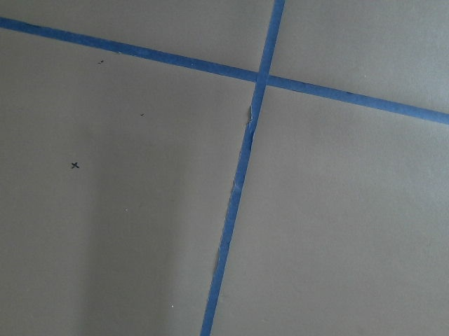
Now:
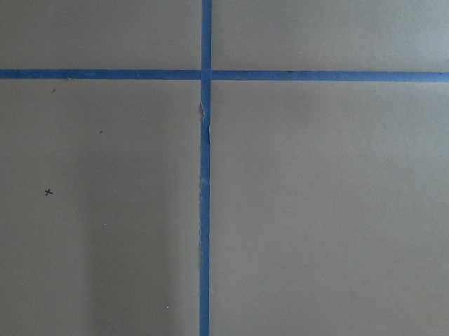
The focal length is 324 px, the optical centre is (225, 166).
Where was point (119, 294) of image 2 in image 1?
[126, 283]
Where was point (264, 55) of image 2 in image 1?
[327, 71]
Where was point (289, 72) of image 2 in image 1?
[348, 93]
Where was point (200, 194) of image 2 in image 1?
[230, 200]
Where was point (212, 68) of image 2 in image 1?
[270, 73]
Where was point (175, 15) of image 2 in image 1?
[243, 9]
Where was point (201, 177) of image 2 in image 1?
[234, 182]
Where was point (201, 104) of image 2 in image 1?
[251, 108]
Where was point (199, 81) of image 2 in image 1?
[254, 83]
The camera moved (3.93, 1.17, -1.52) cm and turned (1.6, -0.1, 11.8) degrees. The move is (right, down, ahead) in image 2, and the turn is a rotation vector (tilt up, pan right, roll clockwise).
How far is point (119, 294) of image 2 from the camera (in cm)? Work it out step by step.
Same point in image 1: (126, 283)
Lens distortion: small
With the camera's turn undone = (126, 283) rotated by (-1.6, 0.1, -11.8) degrees = (153, 311)
Parallax in x = 153 - 119 = 34 px
Pixels from centre = 153 - 225 = -72 px
Depth = (focal length × move right - pixels from centre × move ahead) / parallax = (324 × 3.93 - (-72) × (-1.52)) / 34 = (1273.32 - 109.44) / 34 = 1163.88 / 34 = 34.2 cm
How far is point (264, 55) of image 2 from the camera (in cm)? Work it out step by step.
Same point in image 1: (327, 71)
Lens distortion: small
With the camera's turn undone = (327, 71) rotated by (-1.6, 0.1, -11.8) degrees = (306, 62)
Parallax in x = 306 - 264 = 42 px
Pixels from centre = 306 - 225 = 81 px
Depth = (focal length × move right - pixels from centre × move ahead) / parallax = (324 × 3.93 - 81 × (-1.52)) / 42 = (1273.32 - (-123.12)) / 42 = 1396.44 / 42 = 33.2 cm
